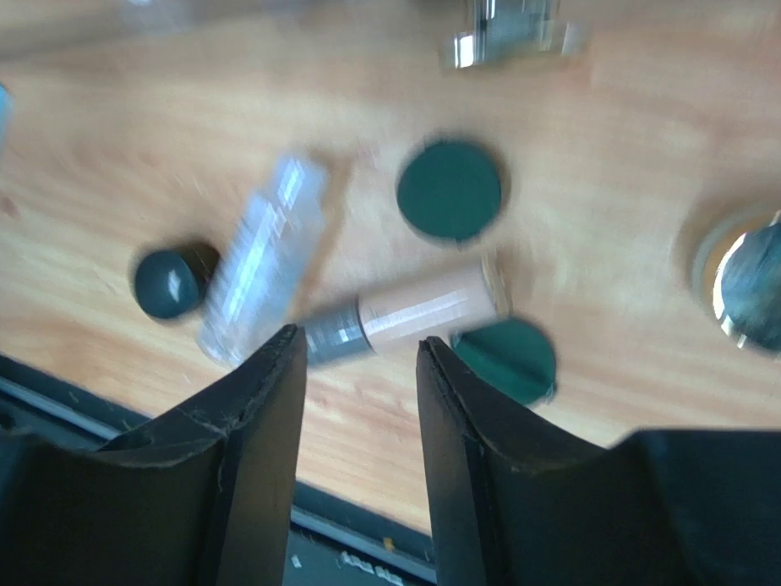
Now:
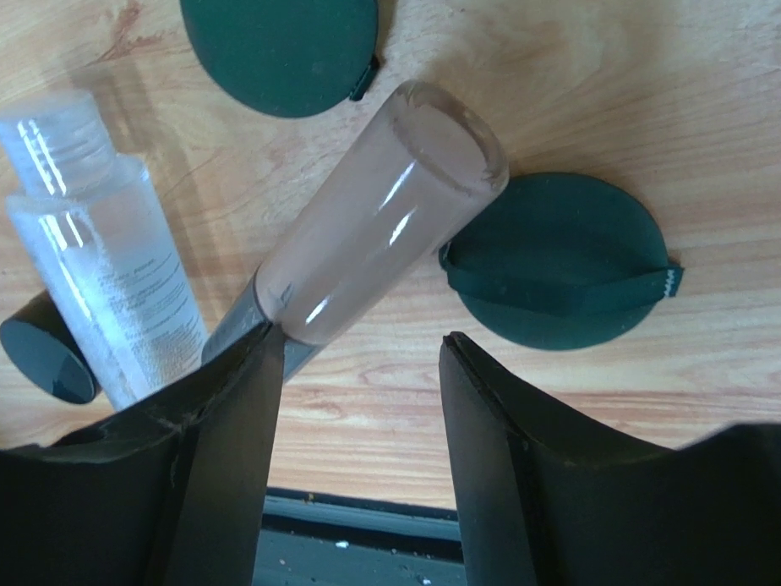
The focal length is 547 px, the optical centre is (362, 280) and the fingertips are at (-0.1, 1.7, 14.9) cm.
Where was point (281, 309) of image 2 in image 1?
[373, 326]
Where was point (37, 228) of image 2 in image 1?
[270, 218]
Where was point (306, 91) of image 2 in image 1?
[439, 228]
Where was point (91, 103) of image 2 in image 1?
[324, 174]
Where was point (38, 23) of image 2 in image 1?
[312, 120]
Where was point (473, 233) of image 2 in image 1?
[477, 335]
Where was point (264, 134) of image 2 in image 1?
[398, 235]
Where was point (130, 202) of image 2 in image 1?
[311, 230]
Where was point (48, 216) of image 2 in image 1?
[278, 215]
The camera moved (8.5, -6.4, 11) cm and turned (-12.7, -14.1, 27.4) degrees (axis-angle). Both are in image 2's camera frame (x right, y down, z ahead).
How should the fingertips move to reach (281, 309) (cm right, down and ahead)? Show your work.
Same point in image 1: (373, 326)
Lens distortion: small
Without the rotation = (373, 326) rotated by (12.7, 14.1, -27.4) degrees = (499, 164)
Parallax in x = 499 - 281 = 218 px
Pixels from centre = 499 - 362 = 137 px
Depth = (focal length * move right - pixels from centre * move ahead) / parallax = (547 * 8.5 - 137 * 11) / 218 = (4649.5 - 1507) / 218 = 3142.5 / 218 = 14.4 cm
Right of the camera = (x - centre x) * depth / focal length = (281 - 362) * 14.4 / 547 = -2.1 cm
Down from the camera = (y - centre y) * depth / focal length = (309 - 280) * 14.4 / 547 = 0.8 cm
Offset = (right, down, depth) - fingertips = (-2.1, 0.8, 14.4) - (-0.1, 1.7, 14.9) = (-2.0, -0.9, -0.5) cm
Between the fingers? maybe
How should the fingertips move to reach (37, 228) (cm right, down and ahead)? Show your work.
Same point in image 1: (270, 218)
Lens distortion: small
Without the rotation = (270, 218) rotated by (12.7, 14.1, -27.4) degrees = (352, 116)
Parallax in x = 352 - 37 = 315 px
Pixels from centre = 352 - 362 = -10 px
Depth = (focal length * move right - pixels from centre * move ahead) / parallax = (547 * 8.5 - (-10) * 11) / 315 = (4649.5 - (-110)) / 315 = 4759.5 / 315 = 15.1 cm
Right of the camera = (x - centre x) * depth / focal length = (37 - 362) * 15.1 / 547 = -9.0 cm
Down from the camera = (y - centre y) * depth / focal length = (228 - 280) * 15.1 / 547 = -1.4 cm
Offset = (right, down, depth) - fingertips = (-9.0, -1.4, 15.1) - (-0.1, 1.7, 14.9) = (-8.9, -3.1, 0.2) cm
Between the fingers? no
